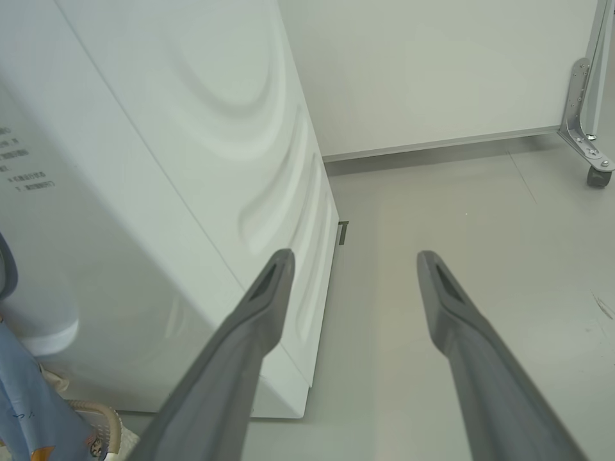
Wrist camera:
depth check: the point at (65, 22) beyond the caster at (599, 178)? (yes/no)
=> no
Guess how far the white wall panel at (433, 71) is from the lens. [centimetres]
=> Roughly 64.3 centimetres.
Can you tell me whether the point at (234, 61) or the point at (138, 388) is closer to the camera?
=> Pretty sure it's the point at (234, 61).
In terms of distance to the camera, which is greater: the point at (114, 396) or the point at (240, 49)?
=> That's the point at (114, 396).
